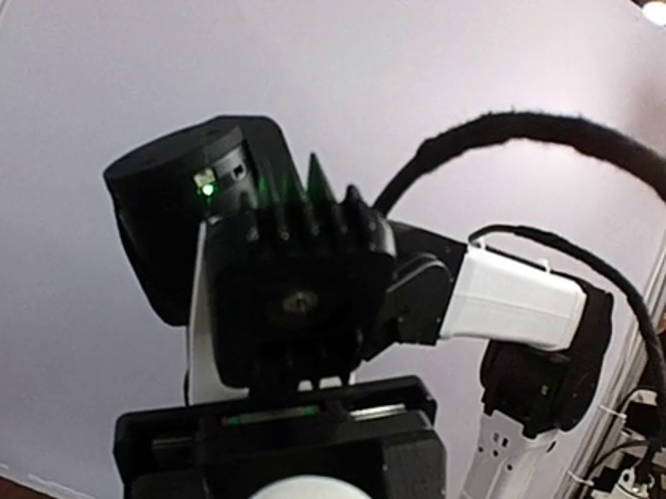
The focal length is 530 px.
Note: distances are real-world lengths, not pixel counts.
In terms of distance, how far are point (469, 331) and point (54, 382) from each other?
1.857 feet

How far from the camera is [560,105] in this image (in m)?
0.686

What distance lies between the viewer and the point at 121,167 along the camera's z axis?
0.190 metres

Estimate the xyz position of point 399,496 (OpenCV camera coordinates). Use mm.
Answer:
(18, 65, 131)

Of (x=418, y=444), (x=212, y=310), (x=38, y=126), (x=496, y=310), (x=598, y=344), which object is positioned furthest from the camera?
(x=38, y=126)

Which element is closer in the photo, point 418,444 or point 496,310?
point 418,444

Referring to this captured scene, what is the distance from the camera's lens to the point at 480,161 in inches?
26.66

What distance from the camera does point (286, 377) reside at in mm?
124

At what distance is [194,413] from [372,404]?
0.182 ft

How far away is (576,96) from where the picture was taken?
2.256ft

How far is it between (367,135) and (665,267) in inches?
18.96

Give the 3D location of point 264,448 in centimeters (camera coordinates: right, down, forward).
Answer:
(-1.8, 5.4, 13.8)

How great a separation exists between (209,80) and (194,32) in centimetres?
7.0

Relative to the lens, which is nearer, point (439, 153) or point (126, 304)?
point (439, 153)

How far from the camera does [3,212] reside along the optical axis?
0.616m

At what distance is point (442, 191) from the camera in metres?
0.673

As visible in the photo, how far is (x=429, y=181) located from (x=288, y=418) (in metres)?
0.555

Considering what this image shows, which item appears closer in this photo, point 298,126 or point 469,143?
point 469,143

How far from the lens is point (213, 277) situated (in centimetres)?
9.4

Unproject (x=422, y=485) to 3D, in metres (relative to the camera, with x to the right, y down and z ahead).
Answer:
(0.025, 0.064, 0.134)

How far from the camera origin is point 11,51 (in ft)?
1.993

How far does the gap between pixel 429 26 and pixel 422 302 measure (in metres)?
0.531

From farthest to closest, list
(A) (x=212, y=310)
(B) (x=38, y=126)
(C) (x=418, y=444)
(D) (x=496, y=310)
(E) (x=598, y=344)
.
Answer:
(B) (x=38, y=126) → (E) (x=598, y=344) → (D) (x=496, y=310) → (C) (x=418, y=444) → (A) (x=212, y=310)
